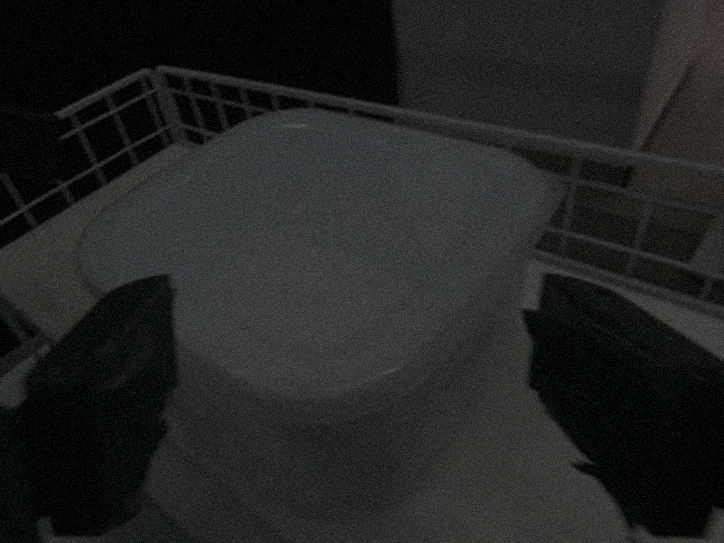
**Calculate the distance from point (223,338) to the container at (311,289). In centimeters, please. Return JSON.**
{"result_cm": 2.6}

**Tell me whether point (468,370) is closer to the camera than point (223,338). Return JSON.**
{"result": false}

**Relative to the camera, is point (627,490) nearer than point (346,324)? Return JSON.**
{"result": true}

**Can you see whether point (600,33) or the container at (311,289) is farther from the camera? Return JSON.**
{"result": "point (600,33)"}

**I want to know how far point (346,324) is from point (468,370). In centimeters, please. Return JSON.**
{"result_cm": 5.2}

